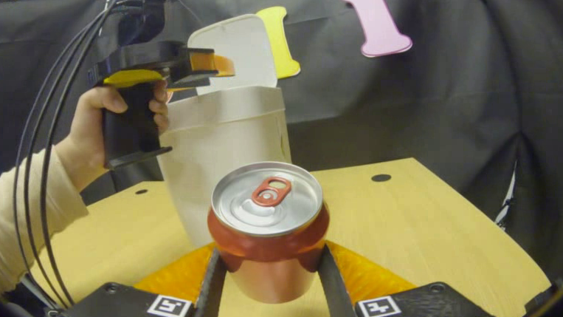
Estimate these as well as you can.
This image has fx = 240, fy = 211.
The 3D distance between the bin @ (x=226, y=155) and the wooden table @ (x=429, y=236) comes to 33.0 cm.
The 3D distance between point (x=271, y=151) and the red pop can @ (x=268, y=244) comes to 23.3 cm.
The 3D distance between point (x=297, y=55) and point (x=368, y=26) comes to 25.2 cm.
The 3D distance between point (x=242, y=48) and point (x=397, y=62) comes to 45.6 cm.
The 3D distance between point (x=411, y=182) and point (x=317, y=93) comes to 40.3 cm.
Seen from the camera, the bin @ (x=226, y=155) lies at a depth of 30.2 cm.
